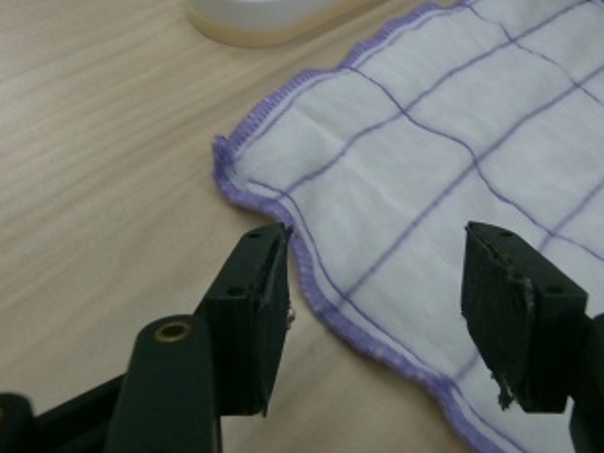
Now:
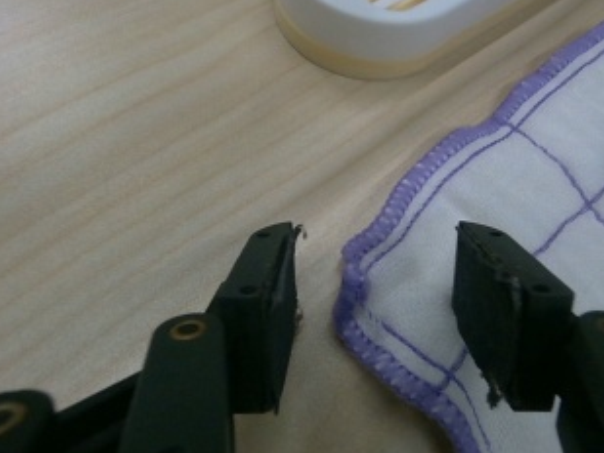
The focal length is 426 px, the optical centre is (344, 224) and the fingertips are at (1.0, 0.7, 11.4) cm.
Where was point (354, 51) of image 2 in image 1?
[235, 25]
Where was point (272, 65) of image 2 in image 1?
[182, 42]
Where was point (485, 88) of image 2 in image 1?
[337, 50]
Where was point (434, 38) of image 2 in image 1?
[297, 12]
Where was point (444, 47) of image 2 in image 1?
[303, 22]
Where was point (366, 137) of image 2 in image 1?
[248, 81]
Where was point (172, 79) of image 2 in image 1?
[109, 51]
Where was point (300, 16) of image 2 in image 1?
[200, 6]
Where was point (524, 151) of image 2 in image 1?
[357, 81]
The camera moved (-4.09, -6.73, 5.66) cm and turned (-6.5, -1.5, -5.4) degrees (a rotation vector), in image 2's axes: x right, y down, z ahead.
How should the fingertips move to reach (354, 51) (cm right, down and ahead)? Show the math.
Match in image 1: (235, 25)
Lens distortion: small
Without the rotation = (235, 25) rotated by (6.5, 1.5, 5.4) degrees = (263, -46)
Parallax in y = -46 - 51 = -97 px
Pixels from centre = -46 - 224 = -270 px
Depth = (focal length * move down - pixels from centre * move ahead) / parallax = (426 * (-6.73) - (-270) * 5.66) / (-97) = (-2866.98 - (-1528.2)) / (-97) = -1338.78 / (-97) = 13.8 cm
Right of the camera = (x - centre x) * depth / focal length = (354 - 344) * 13.8 / 426 = 0.3 cm
Down from the camera = (y - centre y) * depth / focal length = (51 - 224) * 13.8 / 426 = -5.6 cm
Offset = (right, down, depth) - fingertips = (0.3, -5.6, 13.8) - (1.0, 0.7, 11.4) = (-0.7, -6.3, 2.4) cm
Would closing now pinch that exact spot? no
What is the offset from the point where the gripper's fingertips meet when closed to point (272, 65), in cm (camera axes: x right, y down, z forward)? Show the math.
Match in image 1: (182, 42)
Lens distortion: small
Without the rotation = (182, 42) rotated by (6.5, 1.5, 5.4) degrees = (206, -31)
Parallax in y = -31 - 65 = -96 px
Pixels from centre = -31 - 224 = -255 px
Depth = (focal length * move down - pixels from centre * move ahead) / parallax = (426 * (-6.73) - (-255) * 5.66) / (-96) = (-2866.98 - (-1443.3)) / (-96) = -1423.68 / (-96) = 14.8 cm
Right of the camera = (x - centre x) * depth / focal length = (272 - 344) * 14.8 / 426 = -2.5 cm
Down from the camera = (y - centre y) * depth / focal length = (65 - 224) * 14.8 / 426 = -5.5 cm
Offset = (right, down, depth) - fingertips = (-2.5, -5.5, 14.8) - (1.0, 0.7, 11.4) = (-3.5, -6.2, 3.4) cm
Would closing now pinch that exact spot? no
